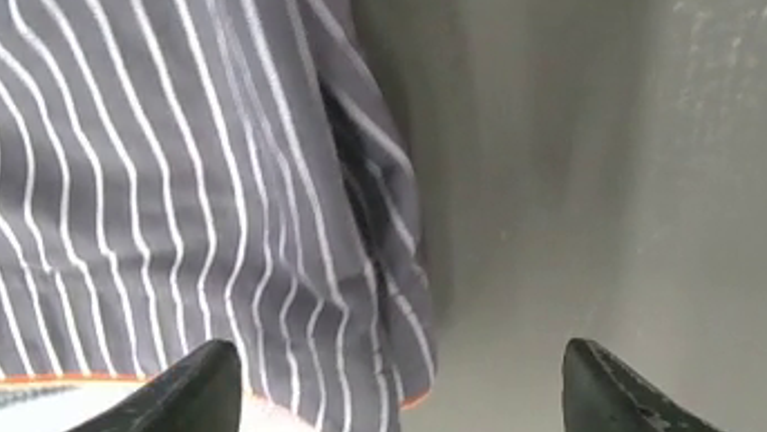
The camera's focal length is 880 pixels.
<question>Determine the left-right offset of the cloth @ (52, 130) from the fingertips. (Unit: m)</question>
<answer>Left by 0.065 m</answer>
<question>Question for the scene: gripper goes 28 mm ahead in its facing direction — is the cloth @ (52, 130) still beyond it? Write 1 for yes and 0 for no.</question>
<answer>1</answer>
